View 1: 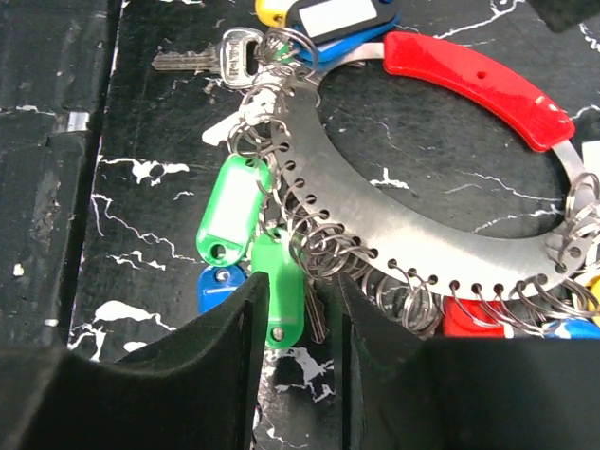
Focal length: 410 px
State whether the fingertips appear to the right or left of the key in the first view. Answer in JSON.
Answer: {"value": "right"}
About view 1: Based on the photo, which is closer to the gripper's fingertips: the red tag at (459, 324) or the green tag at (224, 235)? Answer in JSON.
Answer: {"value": "green tag"}
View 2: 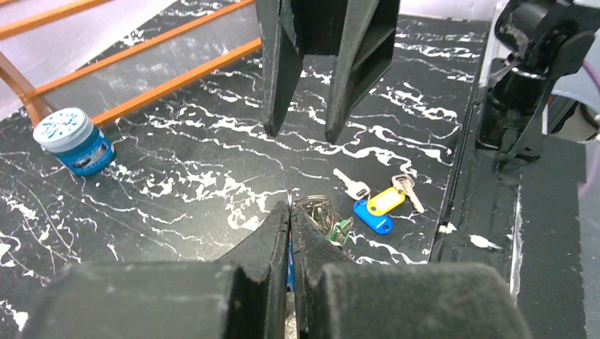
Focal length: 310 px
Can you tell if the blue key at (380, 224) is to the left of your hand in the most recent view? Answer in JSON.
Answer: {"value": false}
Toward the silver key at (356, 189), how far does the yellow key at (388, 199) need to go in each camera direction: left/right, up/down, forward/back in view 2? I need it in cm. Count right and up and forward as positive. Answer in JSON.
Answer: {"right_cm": -3.3, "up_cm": 1.1, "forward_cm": 1.6}
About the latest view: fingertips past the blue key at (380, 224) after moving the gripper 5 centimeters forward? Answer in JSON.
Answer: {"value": false}
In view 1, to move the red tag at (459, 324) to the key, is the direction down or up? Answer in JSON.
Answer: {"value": "up"}
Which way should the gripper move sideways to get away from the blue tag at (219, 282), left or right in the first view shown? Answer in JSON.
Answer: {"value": "right"}
